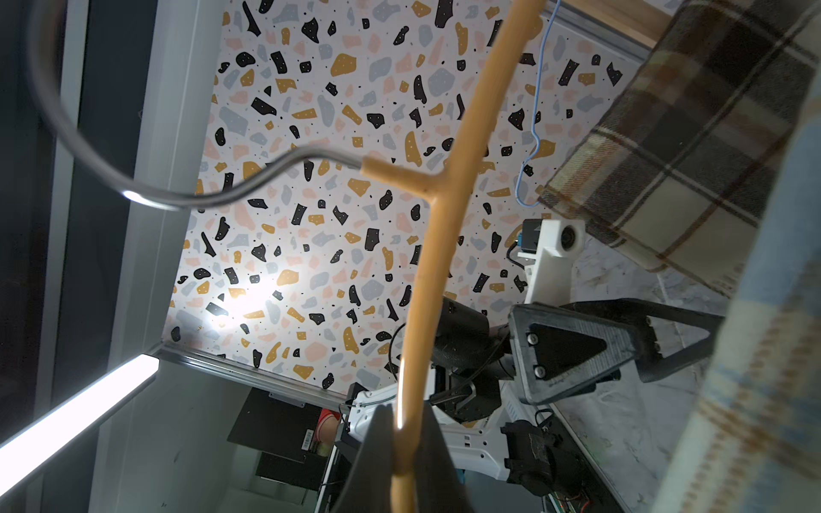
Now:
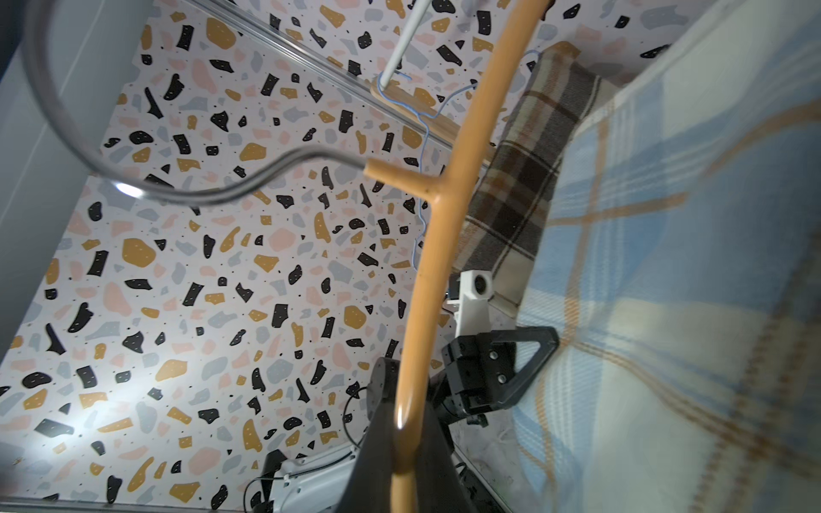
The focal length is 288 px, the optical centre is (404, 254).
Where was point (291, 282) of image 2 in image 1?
[382, 208]
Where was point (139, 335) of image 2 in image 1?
[262, 247]
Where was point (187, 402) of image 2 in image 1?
[301, 305]
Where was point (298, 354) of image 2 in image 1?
[388, 277]
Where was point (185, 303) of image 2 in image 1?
[293, 222]
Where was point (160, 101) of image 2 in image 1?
[256, 15]
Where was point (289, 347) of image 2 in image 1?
[380, 270]
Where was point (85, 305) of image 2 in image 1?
[223, 219]
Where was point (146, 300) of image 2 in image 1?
[265, 218]
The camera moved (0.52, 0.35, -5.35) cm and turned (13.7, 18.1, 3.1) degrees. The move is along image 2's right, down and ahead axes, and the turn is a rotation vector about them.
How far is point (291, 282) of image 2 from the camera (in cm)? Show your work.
Same point in image 1: (382, 208)
Lens distortion: small
With the camera's turn undone = (382, 208) rotated by (-13.7, -18.1, -3.1) degrees = (284, 281)
Parallax in x = 284 - 291 = -7 px, too small to triangulate
Depth ≈ 73.1 cm
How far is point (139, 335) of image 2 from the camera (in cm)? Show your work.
Same point in image 1: (262, 247)
Lens distortion: small
With the camera's turn undone = (262, 247) rotated by (-13.7, -18.1, -3.1) degrees = (117, 338)
Parallax in x = 117 - 139 = -22 px
Pixels from centre = 117 - 404 = -287 px
Depth = (focal length · move right - pixels from centre · move ahead) / parallax = (288 · 0.52 - (-287) · (-5.35)) / (-22) = (149.76 - 1535.45) / (-22) = -1385.69 / (-22) = 63.0 cm
